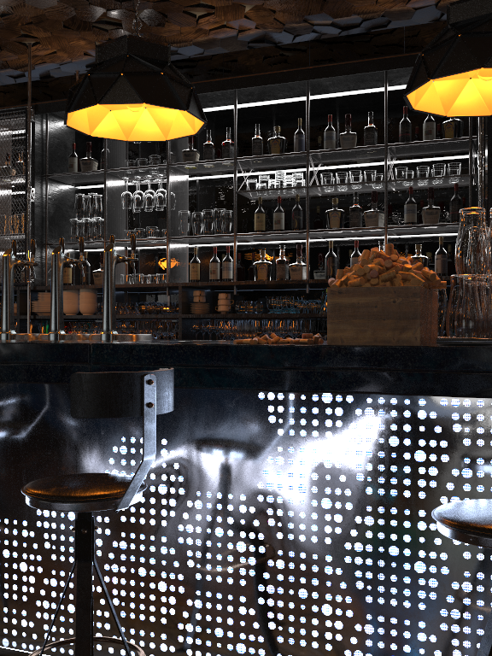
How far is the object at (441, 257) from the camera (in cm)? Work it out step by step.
Opposite edges: (441, 236), (441, 277)
Physical span ≈ 29.0 cm
Span in the image = 277 - 236 = 41 px
Focal length ≈ 760 px
Distance = focal length * physical span / span in the image = 760 * 29.0 / 41 = 537.6 cm
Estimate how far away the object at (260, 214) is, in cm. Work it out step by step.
Opposite edges: (260, 196), (260, 232)
Physical span ≈ 27.6 cm
Span in the image = 232 - 196 = 36 px
Distance = focal length * physical span / span in the image = 760 * 27.6 / 36 = 582.7 cm
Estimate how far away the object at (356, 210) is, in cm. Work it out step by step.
Opposite edges: (356, 192), (356, 227)
Physical span ≈ 26.1 cm
Span in the image = 227 - 192 = 35 px
Distance = focal length * physical span / span in the image = 760 * 26.1 / 35 = 566.7 cm
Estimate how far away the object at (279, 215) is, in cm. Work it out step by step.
Opposite edges: (279, 196), (279, 231)
Physical span ≈ 26.5 cm
Span in the image = 231 - 196 = 35 px
Distance = focal length * physical span / span in the image = 760 * 26.5 / 35 = 575.4 cm
